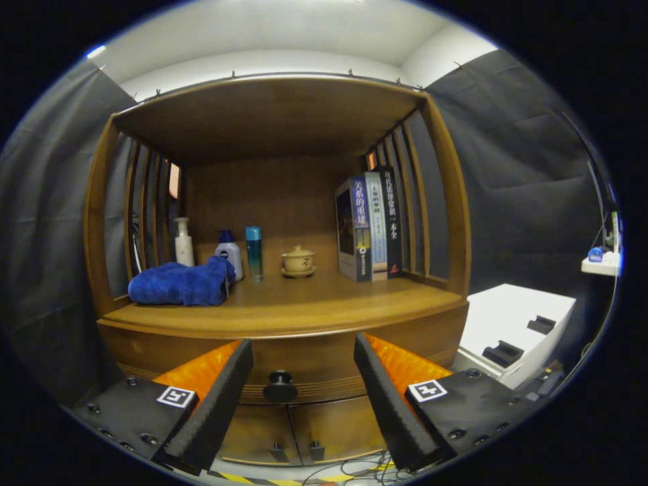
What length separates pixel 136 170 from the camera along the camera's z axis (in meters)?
0.314

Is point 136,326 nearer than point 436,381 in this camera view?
No

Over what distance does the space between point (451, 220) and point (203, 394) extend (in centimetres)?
35.7

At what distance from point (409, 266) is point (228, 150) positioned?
53.5cm

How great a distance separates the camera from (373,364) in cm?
10.1

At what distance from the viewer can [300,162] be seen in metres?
0.599

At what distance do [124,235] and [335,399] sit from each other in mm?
465

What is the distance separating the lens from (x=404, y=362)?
0.100 m

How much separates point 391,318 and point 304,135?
466mm

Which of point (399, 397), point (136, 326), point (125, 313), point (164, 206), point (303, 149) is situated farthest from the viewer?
point (303, 149)

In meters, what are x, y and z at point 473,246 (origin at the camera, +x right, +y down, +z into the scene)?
(0.840, 0.012, 1.031)

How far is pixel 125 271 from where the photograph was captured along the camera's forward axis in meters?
0.750

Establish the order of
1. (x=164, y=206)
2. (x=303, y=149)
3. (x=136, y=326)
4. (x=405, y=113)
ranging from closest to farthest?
1. (x=136, y=326)
2. (x=405, y=113)
3. (x=164, y=206)
4. (x=303, y=149)

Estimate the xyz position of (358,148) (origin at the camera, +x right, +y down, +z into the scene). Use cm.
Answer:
(10.2, -30.3, 56.1)

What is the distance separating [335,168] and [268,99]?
35.0cm

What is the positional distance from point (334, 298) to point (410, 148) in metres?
0.351

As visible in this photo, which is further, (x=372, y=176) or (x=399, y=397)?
(x=372, y=176)

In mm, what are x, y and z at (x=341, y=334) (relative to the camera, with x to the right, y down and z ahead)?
(22, 120, 233)

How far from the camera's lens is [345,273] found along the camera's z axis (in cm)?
54.0

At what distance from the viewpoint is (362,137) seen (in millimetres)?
486

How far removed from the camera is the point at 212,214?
1.817 ft

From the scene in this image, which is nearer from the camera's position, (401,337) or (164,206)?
(401,337)

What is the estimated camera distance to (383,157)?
0.502 meters
